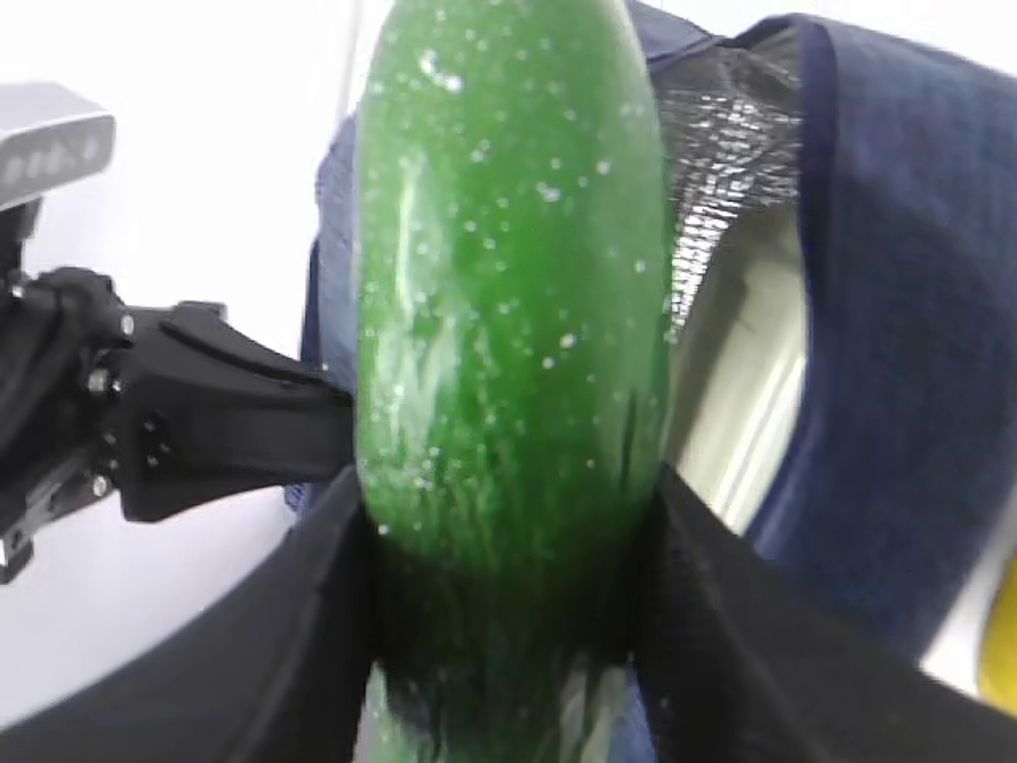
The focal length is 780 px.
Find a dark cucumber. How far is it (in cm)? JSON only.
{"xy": [517, 226], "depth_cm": 7.7}
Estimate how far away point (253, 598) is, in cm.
8.1
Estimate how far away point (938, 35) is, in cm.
26.5
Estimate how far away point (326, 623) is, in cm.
8.1
